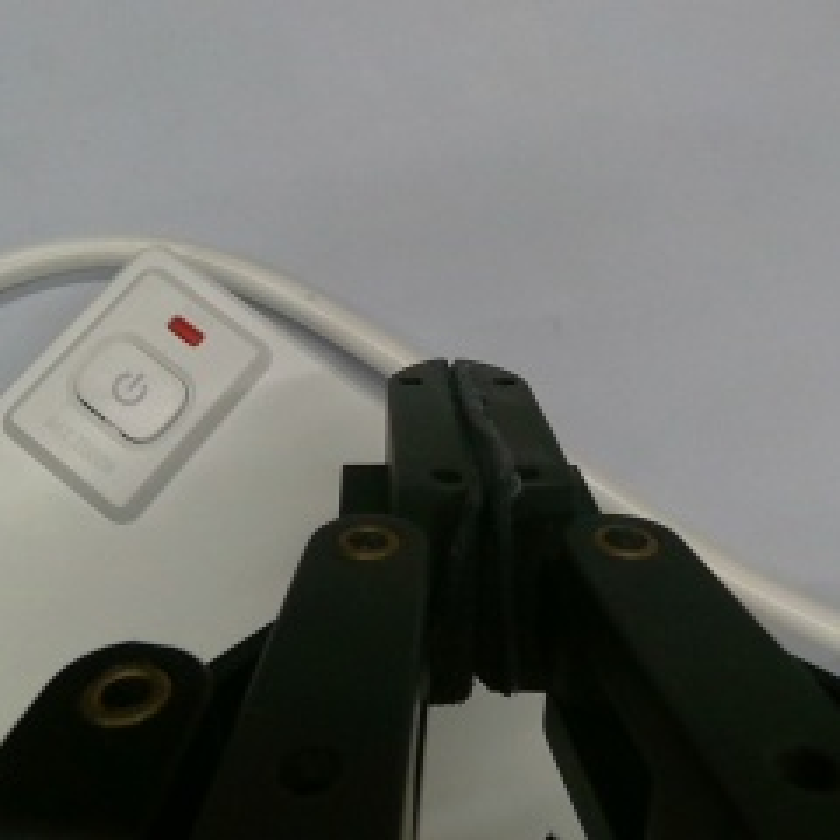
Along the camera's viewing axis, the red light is 0.132 m out.
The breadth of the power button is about 0.018 m.
